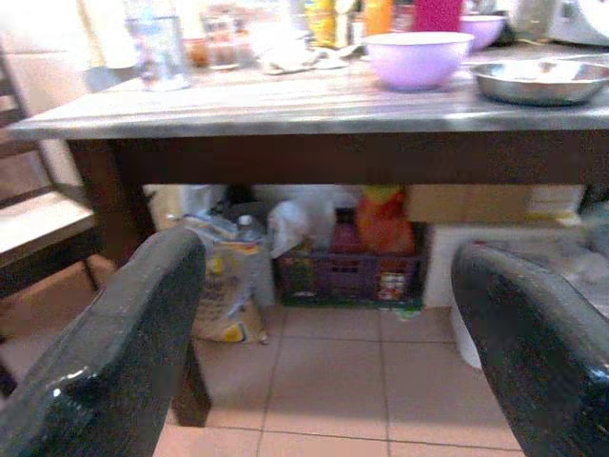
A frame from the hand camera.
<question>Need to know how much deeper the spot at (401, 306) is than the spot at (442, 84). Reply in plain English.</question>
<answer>I'd say 23.9 inches.</answer>
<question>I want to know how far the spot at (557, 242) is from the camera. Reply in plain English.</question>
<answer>I'd estimate 37.0 inches.</answer>
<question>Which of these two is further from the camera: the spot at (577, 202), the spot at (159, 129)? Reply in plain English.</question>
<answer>I think the spot at (577, 202).</answer>
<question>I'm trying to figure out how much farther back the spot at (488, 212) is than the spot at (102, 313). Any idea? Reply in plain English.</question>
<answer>The gap is 35.0 inches.</answer>
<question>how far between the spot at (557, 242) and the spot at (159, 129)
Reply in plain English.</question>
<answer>Looks like 36.8 inches.</answer>
